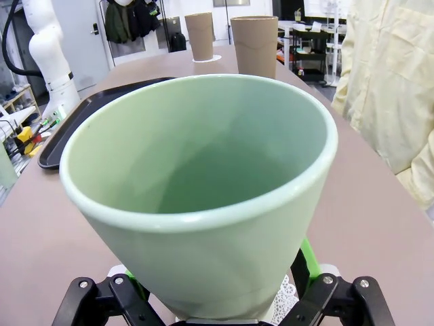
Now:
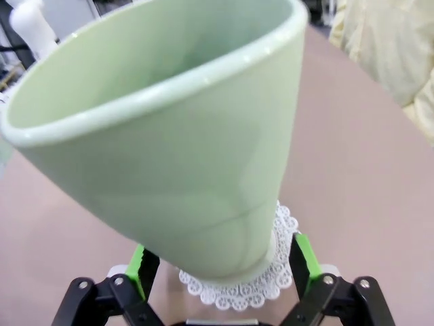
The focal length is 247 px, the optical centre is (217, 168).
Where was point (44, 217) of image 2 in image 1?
[44, 254]
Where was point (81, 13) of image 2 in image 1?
[94, 52]
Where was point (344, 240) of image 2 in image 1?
hidden
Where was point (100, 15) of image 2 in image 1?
[112, 57]
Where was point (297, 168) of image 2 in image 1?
hidden
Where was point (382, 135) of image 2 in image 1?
[378, 205]
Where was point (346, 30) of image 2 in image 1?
[349, 95]
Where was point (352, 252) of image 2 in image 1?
hidden
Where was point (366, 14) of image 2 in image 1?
[369, 81]
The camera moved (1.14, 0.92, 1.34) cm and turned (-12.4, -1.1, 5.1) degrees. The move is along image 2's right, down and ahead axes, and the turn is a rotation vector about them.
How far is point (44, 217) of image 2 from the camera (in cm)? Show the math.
In image 1: (44, 254)
Lens distortion: too large to triangulate
Estimated depth ≈ 23.0 cm
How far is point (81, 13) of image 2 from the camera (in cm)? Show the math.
In image 1: (94, 52)
Lens distortion: too large to triangulate
Estimated depth ≈ 301.9 cm
